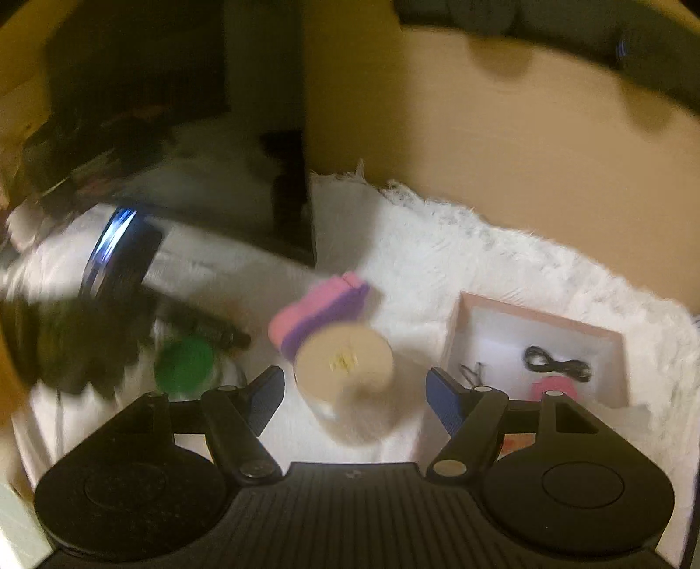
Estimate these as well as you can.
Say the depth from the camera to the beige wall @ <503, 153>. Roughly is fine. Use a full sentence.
The camera is separated from the beige wall @ <503, 153> by 28 centimetres.
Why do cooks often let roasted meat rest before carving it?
Resting helps the meat hold on to its juices when it is cut.
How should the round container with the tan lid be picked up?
Grip it gently around its sides and keep it upright in case the lid is loose.
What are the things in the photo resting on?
They are resting on a white cloth with a lacy edge.
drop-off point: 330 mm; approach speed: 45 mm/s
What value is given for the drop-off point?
The drop-off point is given as 330 mm.
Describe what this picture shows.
A black gripper reaches over a white cloth holding a round container with a tan lid, a pink and purple object, a green-topped container and an open box with small items in it, with a dark screen behind them.
